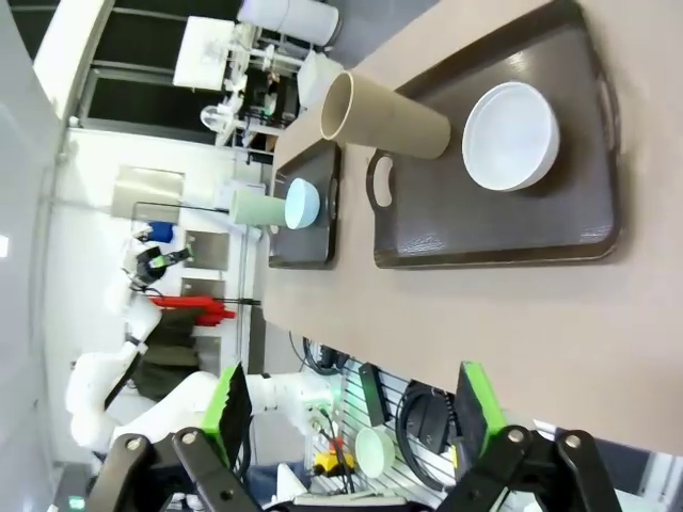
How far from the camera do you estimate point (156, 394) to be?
3.708 meters

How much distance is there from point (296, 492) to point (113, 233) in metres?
3.747

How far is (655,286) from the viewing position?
0.255 metres

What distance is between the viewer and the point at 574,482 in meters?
0.074

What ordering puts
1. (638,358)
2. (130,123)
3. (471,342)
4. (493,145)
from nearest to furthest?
(638,358)
(493,145)
(471,342)
(130,123)

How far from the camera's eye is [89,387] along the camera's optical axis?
87.7 centimetres

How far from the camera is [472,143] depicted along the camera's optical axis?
0.402 m

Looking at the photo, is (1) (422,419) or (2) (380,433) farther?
(2) (380,433)

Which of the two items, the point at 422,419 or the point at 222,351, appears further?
the point at 222,351

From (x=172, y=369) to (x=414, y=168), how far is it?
399.9 centimetres

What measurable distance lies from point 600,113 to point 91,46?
5.157m

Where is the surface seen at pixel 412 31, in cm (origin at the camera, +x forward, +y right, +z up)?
(58.3, 11.9, 40.5)

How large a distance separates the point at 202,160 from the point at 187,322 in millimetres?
1873

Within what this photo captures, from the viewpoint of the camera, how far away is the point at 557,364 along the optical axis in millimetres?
339

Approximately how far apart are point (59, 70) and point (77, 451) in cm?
435.4

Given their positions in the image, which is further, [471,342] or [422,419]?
[422,419]

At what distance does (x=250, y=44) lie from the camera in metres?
2.968

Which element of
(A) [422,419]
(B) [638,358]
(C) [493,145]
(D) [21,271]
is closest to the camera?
(B) [638,358]

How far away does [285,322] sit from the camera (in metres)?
1.012

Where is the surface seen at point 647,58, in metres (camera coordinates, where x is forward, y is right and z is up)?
(0.247, 0.288, 0.197)

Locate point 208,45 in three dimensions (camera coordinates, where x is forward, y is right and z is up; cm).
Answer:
(289.2, -118.7, 193.1)

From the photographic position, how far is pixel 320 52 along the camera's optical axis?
335.6 centimetres

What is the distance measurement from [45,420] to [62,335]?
3.421 ft
